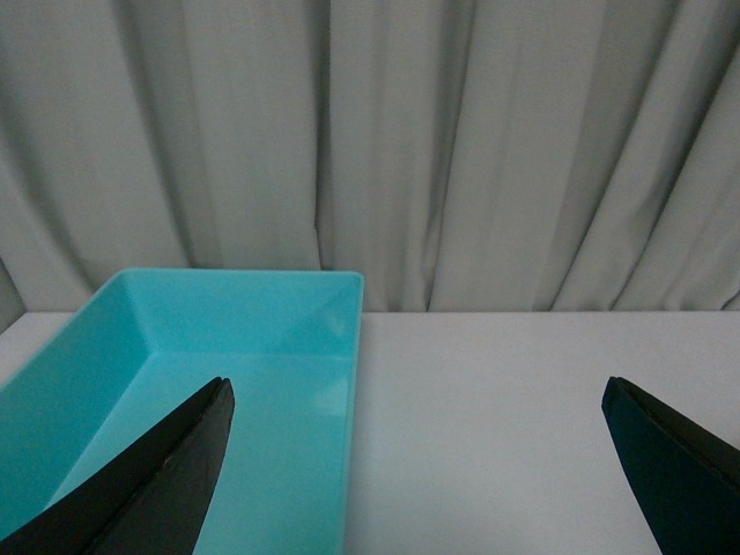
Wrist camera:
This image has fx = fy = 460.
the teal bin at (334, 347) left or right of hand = Left
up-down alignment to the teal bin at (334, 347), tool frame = 22 centimetres down
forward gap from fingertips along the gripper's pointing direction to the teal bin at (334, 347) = 30 centimetres
